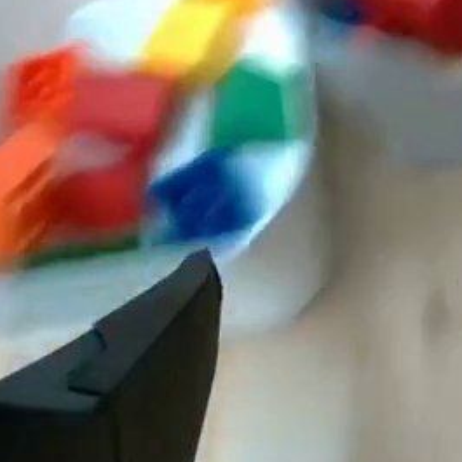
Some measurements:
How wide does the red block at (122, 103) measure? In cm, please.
4.0 centimetres
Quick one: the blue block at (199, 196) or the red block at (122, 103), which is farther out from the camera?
The red block
